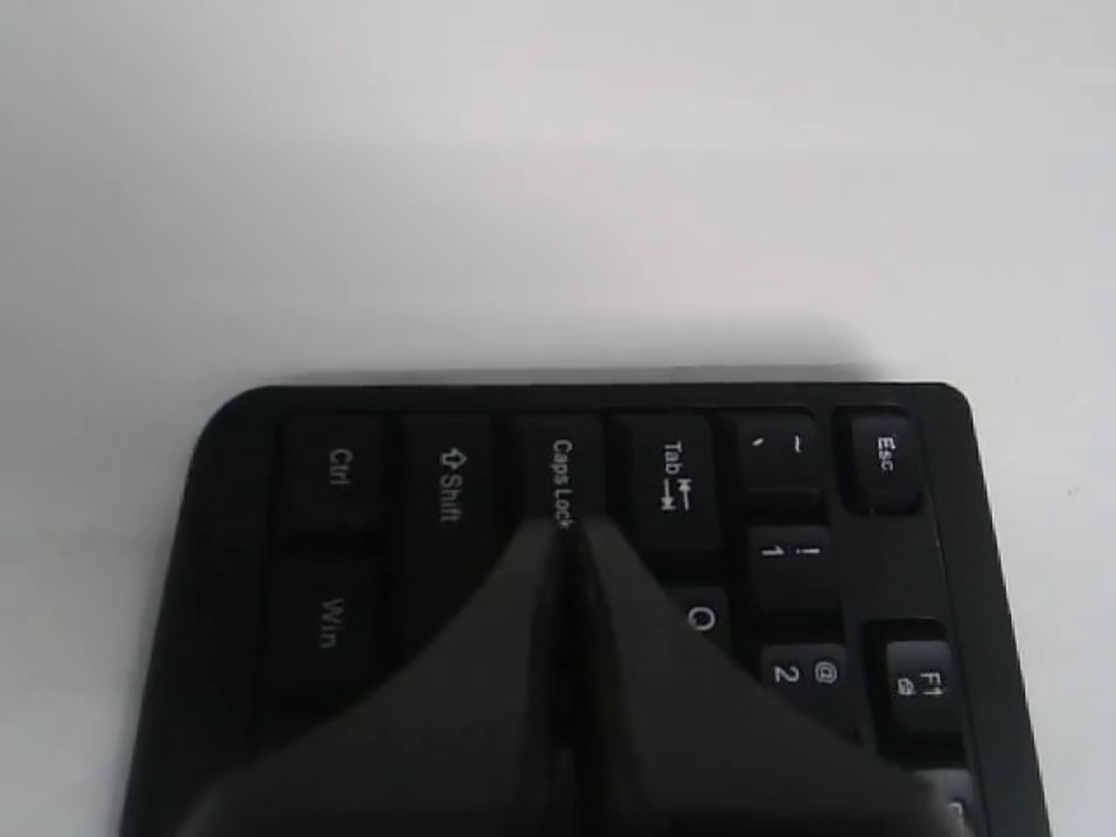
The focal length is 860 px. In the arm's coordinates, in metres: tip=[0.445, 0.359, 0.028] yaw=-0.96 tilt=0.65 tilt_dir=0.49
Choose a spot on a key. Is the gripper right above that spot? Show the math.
Key: at (668, 478)
Spot straight below the gripper: (541, 627)
Offset right in the image ≈ 0.019 m
Offset up in the image ≈ 0.024 m
Image right, in the arm's axes = (cos(yaw), sin(yaw)) = (cos(-0.96), sin(-0.96)) = (0.574, -0.819)
Image up, in the arm's axes = (-sin(yaw), cos(yaw)) = (0.819, 0.574)
Move = offset right · image right + offset up · image up = 0.019 · (0.574, -0.819) + 0.024 · (0.819, 0.574) = (0.031, -0.002) m
Goal = tip + move = (0.445, 0.359) + (0.031, -0.002) = (0.476, 0.357) m
Length of the move = √(0.031² + (-0.002)²) = 0.031 m
Lined up (within 0.02 m)? 0.031 ≥ 0.02, so no
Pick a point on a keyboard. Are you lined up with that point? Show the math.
Keyboard: at (811, 522)
Spot straight below the gripper: (541, 627)
Offset right in the image ≈ 0.044 m
Offset up in the image ≈ 0.018 m
Image right, in the arm's axes = (cos(yaw), sin(yaw)) = (cos(-0.96), sin(-0.96)) = (0.574, -0.819)
Image up, in the arm's axes = (-sin(yaw), cos(yaw)) = (0.819, 0.574)
Move = offset right · image right + offset up · image up = 0.044 · (0.574, -0.819) + 0.018 · (0.819, 0.574) = (0.040, -0.026) m
Goal = tip + move = (0.445, 0.359) + (0.040, -0.026) = (0.485, 0.333) m
Length of the move = √(0.040² + (-0.026)²) = 0.048 m
Lined up (within 0.02 m)? 0.048 ≥ 0.02, so no
